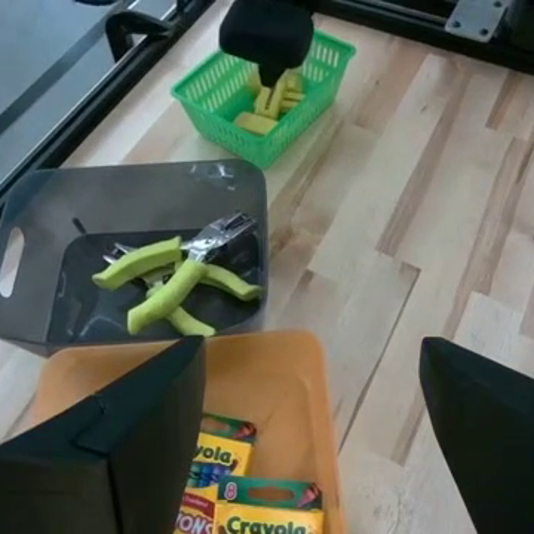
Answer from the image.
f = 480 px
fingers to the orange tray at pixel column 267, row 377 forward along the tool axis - 21.2 cm
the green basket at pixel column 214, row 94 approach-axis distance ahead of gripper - 40.0 cm
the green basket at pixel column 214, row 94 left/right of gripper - left
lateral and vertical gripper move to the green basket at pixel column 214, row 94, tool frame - left by 6.5 cm, then up by 6.0 cm
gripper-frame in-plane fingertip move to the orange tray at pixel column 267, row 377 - left by 1.2 cm, then down by 13.9 cm
